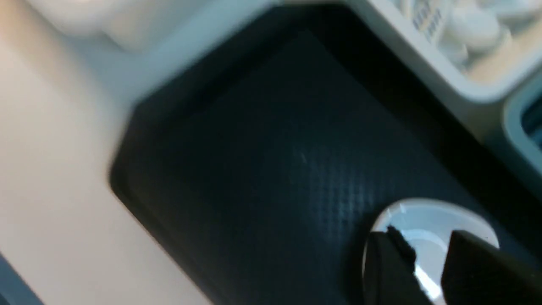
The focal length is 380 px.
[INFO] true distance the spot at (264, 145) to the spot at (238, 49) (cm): 10.1
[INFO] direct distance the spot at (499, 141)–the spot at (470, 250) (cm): 32.1
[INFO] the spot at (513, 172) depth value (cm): 39.2
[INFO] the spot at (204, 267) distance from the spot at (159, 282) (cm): 4.4
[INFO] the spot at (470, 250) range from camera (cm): 9.5
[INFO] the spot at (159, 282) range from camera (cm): 36.3
